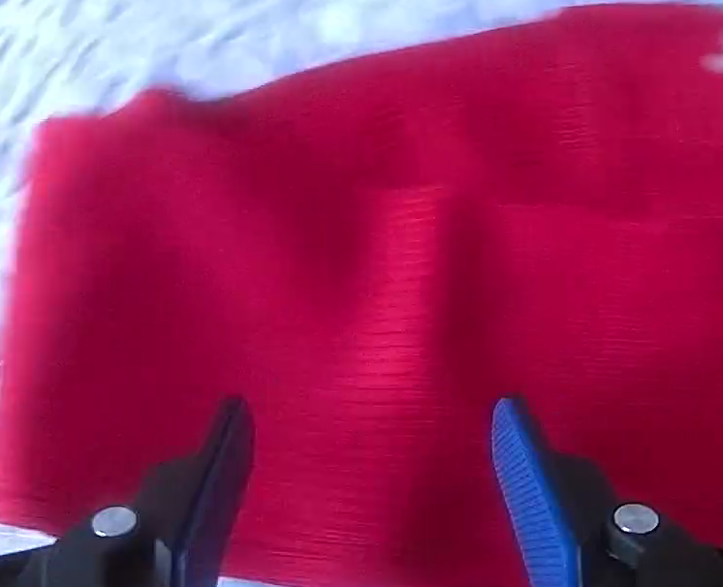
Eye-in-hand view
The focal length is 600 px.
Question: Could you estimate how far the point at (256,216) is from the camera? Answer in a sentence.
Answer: Looking through the camera, the point at (256,216) is about 17.2 cm away.

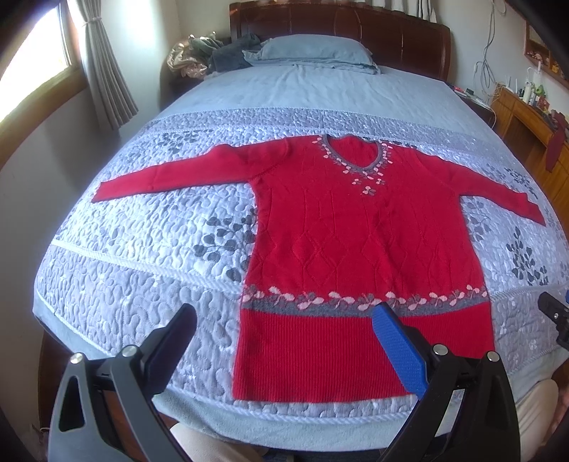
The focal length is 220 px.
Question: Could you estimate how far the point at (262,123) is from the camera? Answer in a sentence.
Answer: Looking through the camera, the point at (262,123) is about 60.1 cm away.

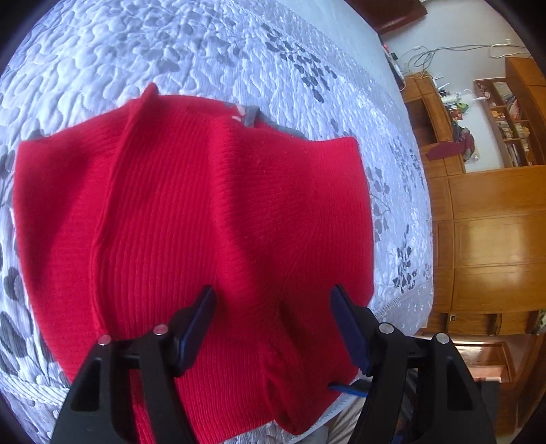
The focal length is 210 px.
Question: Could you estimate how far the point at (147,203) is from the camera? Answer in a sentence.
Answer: Looking through the camera, the point at (147,203) is about 10.8 cm away.

